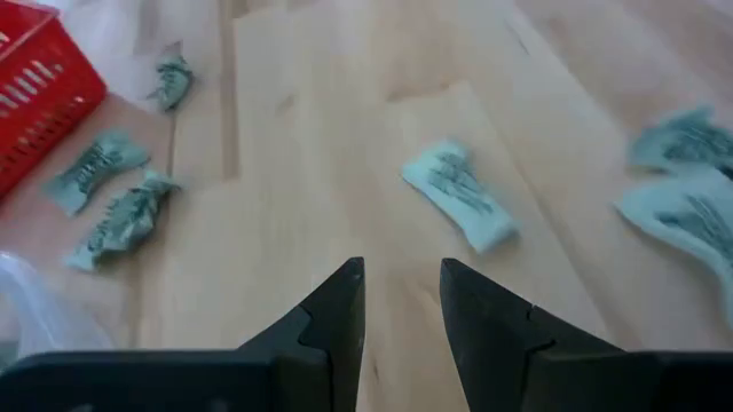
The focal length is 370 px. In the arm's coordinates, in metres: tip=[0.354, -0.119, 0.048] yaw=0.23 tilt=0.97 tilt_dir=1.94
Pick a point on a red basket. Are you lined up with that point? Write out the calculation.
Red basket: pixel (52, 85)
Going straight down, the gripper lands at: (417, 318)
Error right in the image ~ -0.222 m
Error up in the image ~ 0.155 m
Image right, in the arm's axes = (cos(yaw), sin(yaw)) = (cos(0.23), sin(0.23)) = (0.974, 0.228)
Image up, in the arm's axes = (-sin(yaw), cos(yaw)) = (-0.228, 0.974)
Move = error right * image right + error up * image up = -0.222 * (0.974, 0.228) + 0.155 * (-0.228, 0.974) = (-0.252, 0.100) m
Target = tip + move = (0.354, -0.119) + (-0.252, 0.100) = (0.102, -0.019) m
Length of the move = sqrt((-0.252)**2 + 0.100**2) = 0.271 m
Lined up (within 0.02 m)? 0.271 >= 0.02, so no
